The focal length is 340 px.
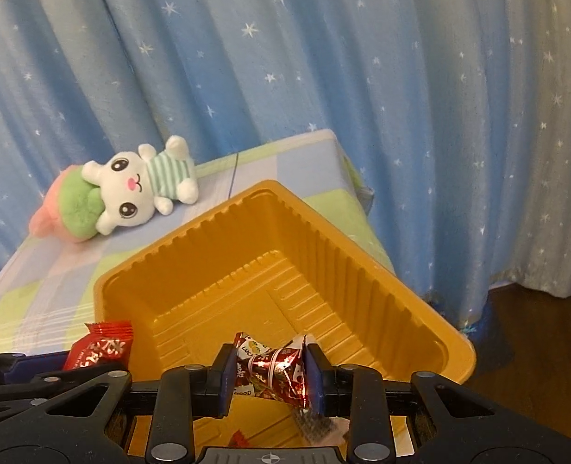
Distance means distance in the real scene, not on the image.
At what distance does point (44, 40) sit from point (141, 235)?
569mm

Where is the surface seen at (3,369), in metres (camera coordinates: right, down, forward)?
(-0.143, 0.066, 0.123)

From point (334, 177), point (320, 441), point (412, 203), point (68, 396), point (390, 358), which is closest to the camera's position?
point (68, 396)

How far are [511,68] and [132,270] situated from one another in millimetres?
831

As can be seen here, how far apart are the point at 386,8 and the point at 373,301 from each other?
613 mm

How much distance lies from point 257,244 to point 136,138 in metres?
0.442

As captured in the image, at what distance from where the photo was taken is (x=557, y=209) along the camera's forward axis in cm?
80.2

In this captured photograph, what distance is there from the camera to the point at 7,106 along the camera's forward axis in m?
0.607

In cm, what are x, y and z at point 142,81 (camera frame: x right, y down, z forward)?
(-27.9, -30.8, 60.7)

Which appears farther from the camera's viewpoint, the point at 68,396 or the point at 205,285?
the point at 205,285

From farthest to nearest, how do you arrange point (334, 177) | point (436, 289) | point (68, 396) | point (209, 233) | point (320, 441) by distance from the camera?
point (436, 289), point (334, 177), point (209, 233), point (320, 441), point (68, 396)

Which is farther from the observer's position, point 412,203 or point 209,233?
point 412,203

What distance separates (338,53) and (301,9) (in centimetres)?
12.6

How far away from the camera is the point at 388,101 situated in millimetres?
689

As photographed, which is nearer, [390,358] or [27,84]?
[390,358]

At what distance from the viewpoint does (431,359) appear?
0.579 ft

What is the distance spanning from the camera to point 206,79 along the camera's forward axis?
666 millimetres

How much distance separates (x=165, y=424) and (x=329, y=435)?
16.0cm

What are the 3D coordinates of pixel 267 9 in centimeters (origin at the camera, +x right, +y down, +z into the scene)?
(-2.6, -39.4, 52.1)

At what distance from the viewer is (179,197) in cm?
52.4

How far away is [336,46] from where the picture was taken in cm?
62.5

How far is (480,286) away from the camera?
0.873 m

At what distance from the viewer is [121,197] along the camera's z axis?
49.5 centimetres
